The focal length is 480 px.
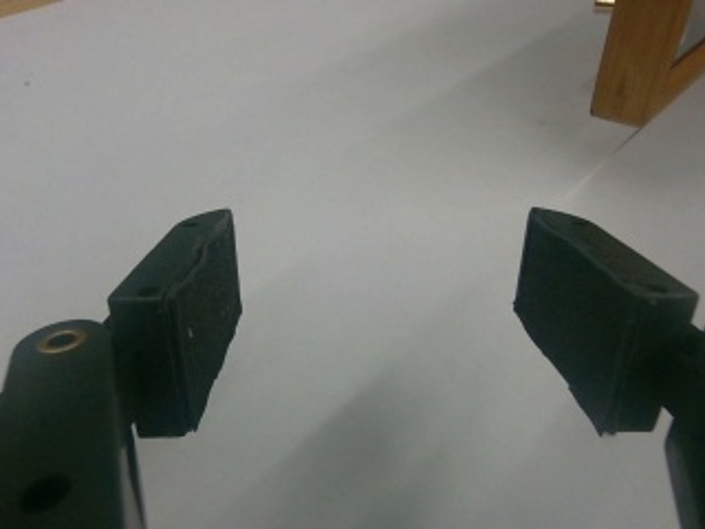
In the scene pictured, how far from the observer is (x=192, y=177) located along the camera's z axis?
198 millimetres

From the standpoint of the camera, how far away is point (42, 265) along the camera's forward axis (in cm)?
16.6

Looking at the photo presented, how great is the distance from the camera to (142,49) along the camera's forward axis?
0.275 m

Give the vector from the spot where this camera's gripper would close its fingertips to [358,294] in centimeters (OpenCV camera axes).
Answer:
(-0.2, 1.4, 5.1)

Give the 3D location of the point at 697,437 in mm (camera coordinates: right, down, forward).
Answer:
(47, 24, 65)

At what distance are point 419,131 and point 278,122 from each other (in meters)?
0.066

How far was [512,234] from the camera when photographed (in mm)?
178

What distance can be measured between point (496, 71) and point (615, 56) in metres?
0.075

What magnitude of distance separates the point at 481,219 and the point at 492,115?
7.5 centimetres

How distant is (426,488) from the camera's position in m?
0.118

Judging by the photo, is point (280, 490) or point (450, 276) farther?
point (450, 276)

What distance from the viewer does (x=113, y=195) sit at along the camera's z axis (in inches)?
7.49

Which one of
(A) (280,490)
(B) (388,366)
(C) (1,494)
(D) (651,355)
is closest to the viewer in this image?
(C) (1,494)

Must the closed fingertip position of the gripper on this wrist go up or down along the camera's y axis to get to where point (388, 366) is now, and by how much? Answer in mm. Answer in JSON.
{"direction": "down", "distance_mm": 35}

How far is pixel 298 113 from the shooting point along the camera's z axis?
0.758 feet

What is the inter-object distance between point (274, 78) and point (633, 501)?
9.28 inches

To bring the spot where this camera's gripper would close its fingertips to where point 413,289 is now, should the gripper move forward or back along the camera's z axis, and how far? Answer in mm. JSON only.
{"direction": "forward", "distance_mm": 53}

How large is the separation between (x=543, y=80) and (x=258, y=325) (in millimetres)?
204

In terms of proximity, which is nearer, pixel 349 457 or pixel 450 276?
pixel 349 457

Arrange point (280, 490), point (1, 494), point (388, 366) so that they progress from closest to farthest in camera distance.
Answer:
point (1, 494)
point (280, 490)
point (388, 366)

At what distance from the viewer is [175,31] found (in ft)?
0.953

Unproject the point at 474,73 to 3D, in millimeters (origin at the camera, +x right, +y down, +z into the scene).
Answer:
(66, -103, 258)

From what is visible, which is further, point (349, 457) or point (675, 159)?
point (675, 159)

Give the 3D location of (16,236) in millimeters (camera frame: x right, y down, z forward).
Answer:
(-124, -10, 175)

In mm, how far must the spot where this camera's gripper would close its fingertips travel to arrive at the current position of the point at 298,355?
52

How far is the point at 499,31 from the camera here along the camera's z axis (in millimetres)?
293

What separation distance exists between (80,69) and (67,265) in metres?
0.151
